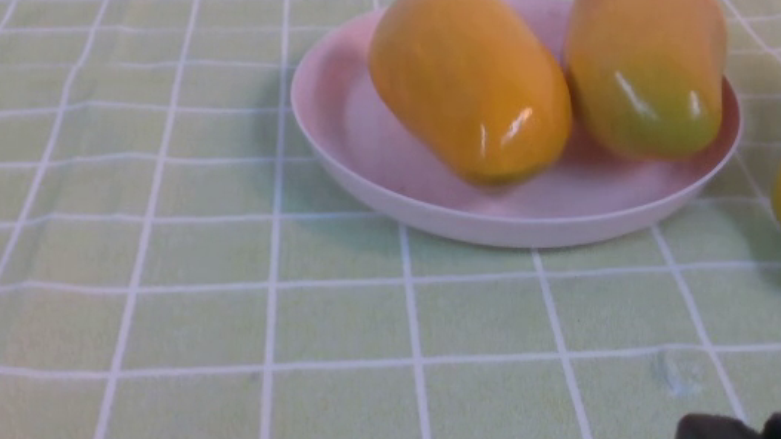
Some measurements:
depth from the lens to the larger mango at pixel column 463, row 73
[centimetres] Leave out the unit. 33.0
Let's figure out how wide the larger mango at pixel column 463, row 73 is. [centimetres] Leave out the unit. 6.2
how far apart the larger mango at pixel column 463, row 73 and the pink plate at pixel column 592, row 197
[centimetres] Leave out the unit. 7.2
